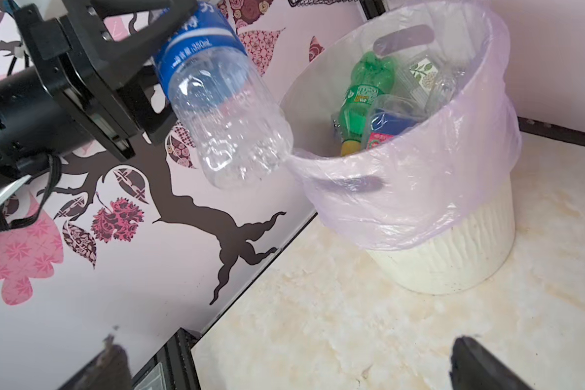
- Who's closer to the camera, the green bottle @ [373, 73] or the blue label @ [205, 31]?
- The blue label.
- Estimate the blue-labelled bottle @ [225, 107]'s real width, not how big it looks in the image.
- ~2.3 inches.
- So how far away from us is the bin in this picture?
- ~11.8 inches.
